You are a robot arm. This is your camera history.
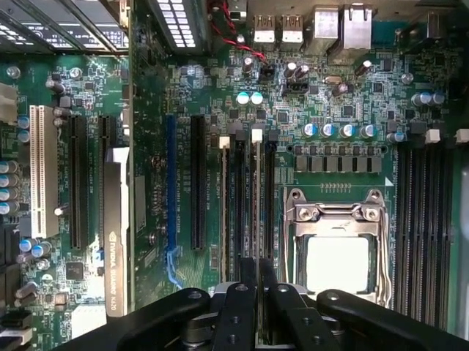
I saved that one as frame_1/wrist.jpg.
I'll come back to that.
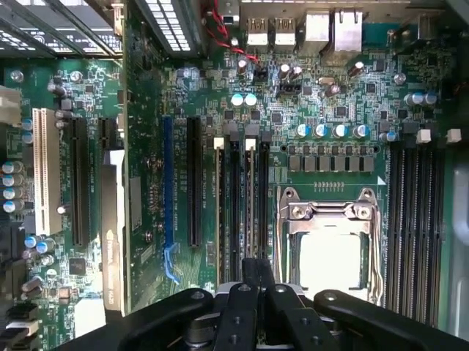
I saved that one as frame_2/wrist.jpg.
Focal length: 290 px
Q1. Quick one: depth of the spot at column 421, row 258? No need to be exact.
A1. Approx. 21 cm.

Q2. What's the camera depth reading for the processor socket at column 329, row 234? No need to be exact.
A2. Approx. 20 cm.

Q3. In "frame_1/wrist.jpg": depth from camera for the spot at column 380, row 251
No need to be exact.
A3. Approx. 20 cm.

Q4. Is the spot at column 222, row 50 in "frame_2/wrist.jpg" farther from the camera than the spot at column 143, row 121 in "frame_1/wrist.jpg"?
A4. Yes.

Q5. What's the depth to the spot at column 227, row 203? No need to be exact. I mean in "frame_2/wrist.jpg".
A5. Approx. 20 cm.

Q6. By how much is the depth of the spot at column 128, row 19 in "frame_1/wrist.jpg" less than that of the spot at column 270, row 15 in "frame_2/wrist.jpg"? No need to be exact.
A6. 5 cm.

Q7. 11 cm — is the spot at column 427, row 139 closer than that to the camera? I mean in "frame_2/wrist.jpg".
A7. No.

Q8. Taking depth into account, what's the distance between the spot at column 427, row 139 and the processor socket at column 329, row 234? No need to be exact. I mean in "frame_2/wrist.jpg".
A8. Approx. 9 cm.

